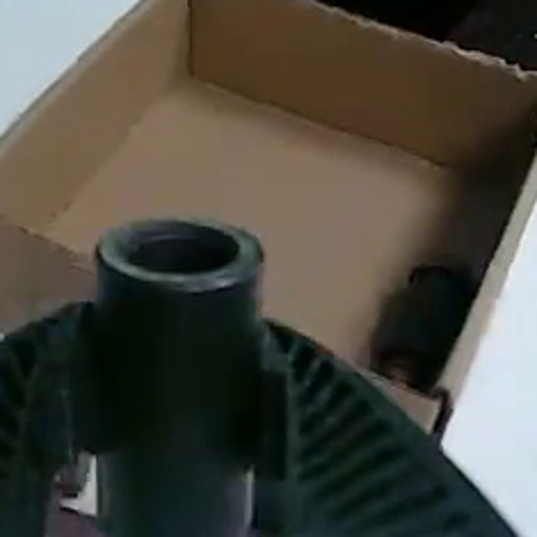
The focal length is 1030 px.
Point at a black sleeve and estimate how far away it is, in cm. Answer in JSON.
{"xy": [177, 373], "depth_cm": 12.3}
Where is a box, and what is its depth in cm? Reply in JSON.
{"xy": [53, 211], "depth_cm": 35.7}
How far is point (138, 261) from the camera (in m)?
0.132
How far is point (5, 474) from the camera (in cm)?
10.1
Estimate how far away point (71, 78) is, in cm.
34.1
